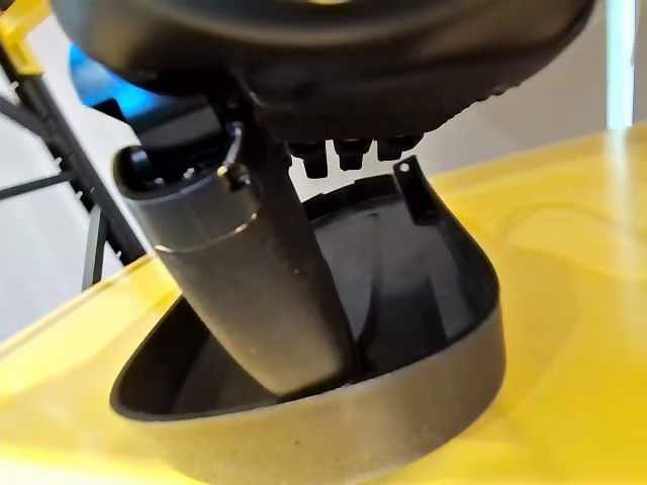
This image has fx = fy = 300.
Q1. Need the farther of the spot at pixel <545, 351> and the spot at pixel <158, 448> from the camera.
A1. spot at pixel <545, 351>

Q2. What distance is the spot at pixel <210, 341> from the camera at in centimetres? Digits only.
A2. 14.0

Q3. Please tell me the depth of the spot at pixel <344, 399> as seen from the camera. Report lengths in centimetres. Digits only.
A3. 6.2

Q4. I need the actual distance from the spot at pixel <517, 24> to the spot at pixel <305, 286>, not the on-screen one. Report lengths in centimetres. Digits only.
A4. 5.4

Q5. Find the distance between the spot at pixel <305, 286> and the camera. Report lengths in centimetres. Digits only.
A5. 6.1

Q6. Distance of the spot at pixel <517, 24> from the lens in centimetres? Digits only.
A6. 4.3

Q7. I need to know: is the spot at pixel <192, 274> over 4 centimeters from the camera?
A7. Yes

